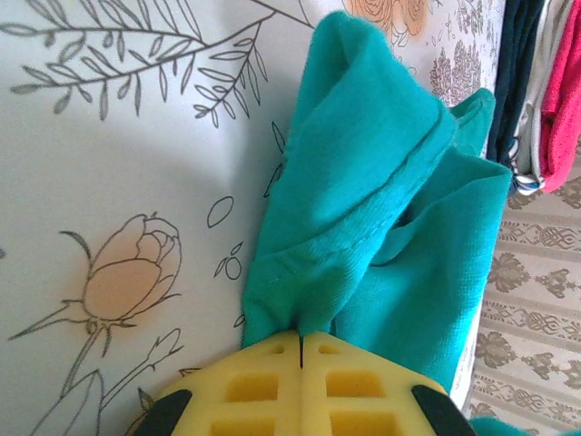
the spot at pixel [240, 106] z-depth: 7 centimetres
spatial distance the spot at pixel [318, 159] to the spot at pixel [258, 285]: 3 centimetres
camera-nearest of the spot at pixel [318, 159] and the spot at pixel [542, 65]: the spot at pixel [318, 159]
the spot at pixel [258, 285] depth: 8 centimetres
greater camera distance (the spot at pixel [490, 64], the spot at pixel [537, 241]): the spot at pixel [537, 241]
